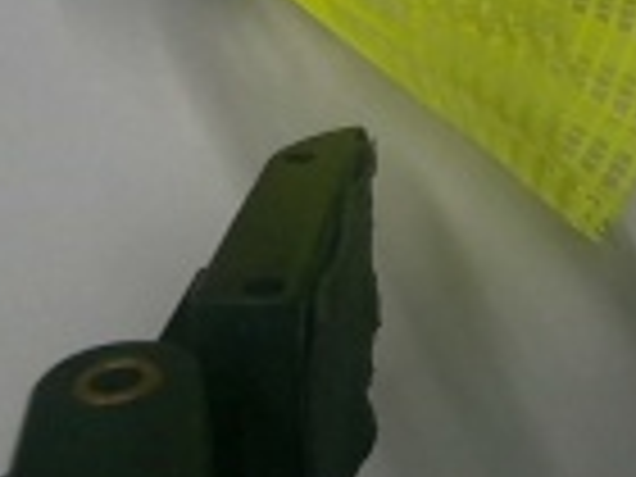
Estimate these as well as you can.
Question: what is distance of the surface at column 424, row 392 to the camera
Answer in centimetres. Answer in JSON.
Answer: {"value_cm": 11.8}

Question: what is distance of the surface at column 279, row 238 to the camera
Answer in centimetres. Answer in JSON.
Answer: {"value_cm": 7.7}

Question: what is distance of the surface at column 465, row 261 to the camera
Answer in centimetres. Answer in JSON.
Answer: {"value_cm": 12.2}

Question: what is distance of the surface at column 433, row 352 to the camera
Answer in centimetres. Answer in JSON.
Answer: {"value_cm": 11.9}

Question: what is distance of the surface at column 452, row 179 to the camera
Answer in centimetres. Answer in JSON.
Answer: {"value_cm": 12.5}

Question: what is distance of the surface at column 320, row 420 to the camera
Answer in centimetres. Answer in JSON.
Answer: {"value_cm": 7.2}

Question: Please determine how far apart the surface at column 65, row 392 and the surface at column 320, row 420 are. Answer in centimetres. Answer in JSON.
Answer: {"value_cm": 1.7}

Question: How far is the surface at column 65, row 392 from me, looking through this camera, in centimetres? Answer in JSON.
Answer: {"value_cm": 6.6}

